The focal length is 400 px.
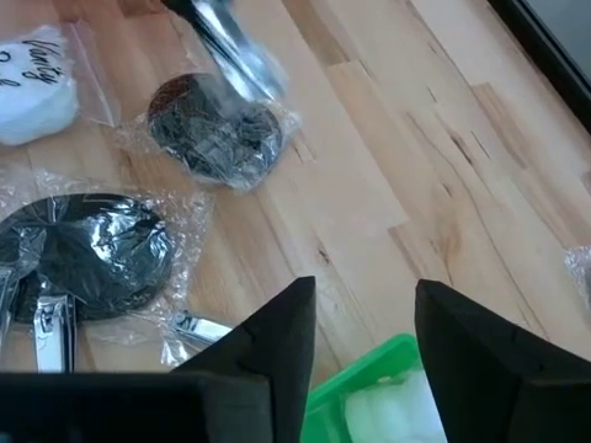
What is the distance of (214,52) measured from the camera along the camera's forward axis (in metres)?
0.190

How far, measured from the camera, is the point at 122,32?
0.313m

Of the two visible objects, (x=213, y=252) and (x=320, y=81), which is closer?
(x=213, y=252)

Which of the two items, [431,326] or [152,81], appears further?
[152,81]

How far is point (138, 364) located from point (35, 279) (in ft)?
0.231

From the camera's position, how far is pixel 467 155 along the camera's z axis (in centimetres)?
32.5

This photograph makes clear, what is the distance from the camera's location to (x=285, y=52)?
1.095ft

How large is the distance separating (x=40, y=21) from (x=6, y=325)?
21.9cm

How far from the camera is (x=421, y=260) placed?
28.0 centimetres

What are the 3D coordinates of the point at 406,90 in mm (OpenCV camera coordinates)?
(97, -114, 341)

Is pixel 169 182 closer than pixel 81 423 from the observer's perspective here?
No

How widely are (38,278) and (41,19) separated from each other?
0.201 meters

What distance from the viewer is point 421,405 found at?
18.6 centimetres

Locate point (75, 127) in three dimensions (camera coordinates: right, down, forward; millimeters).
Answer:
(-144, -62, 275)

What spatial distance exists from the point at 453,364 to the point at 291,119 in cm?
25.5

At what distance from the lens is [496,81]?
0.366 metres

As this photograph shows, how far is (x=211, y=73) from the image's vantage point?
31.2 cm

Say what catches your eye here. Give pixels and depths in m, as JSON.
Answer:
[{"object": "white sachet", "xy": [383, 412], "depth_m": 0.196}]
